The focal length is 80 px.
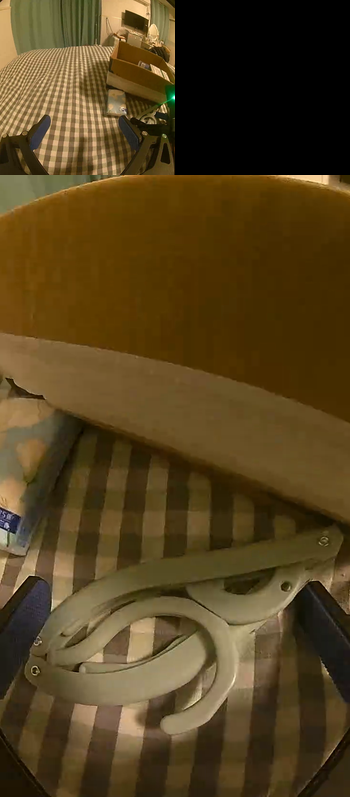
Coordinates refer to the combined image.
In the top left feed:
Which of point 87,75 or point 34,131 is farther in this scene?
point 87,75

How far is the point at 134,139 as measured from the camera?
60 millimetres

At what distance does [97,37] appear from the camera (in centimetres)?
176.3

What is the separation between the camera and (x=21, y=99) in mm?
183

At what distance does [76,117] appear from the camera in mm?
172

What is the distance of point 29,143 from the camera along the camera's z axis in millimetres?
46

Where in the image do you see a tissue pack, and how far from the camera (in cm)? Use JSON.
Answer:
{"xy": [116, 102], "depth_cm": 19.9}

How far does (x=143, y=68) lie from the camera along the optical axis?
5.82 inches

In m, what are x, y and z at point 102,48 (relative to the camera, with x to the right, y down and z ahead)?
(0.087, -0.221, 0.428)

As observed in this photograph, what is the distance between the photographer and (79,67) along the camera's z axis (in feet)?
1.01

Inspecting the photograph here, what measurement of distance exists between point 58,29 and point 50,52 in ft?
4.80

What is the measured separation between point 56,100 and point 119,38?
1.70 m

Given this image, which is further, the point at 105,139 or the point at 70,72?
the point at 70,72

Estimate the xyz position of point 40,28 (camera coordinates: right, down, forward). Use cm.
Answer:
(-57.6, -74.9, 71.4)

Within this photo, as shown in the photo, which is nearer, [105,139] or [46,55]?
[105,139]

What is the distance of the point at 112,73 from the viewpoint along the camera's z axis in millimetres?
196

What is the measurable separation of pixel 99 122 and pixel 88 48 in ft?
1.30

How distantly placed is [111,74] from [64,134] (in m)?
0.17
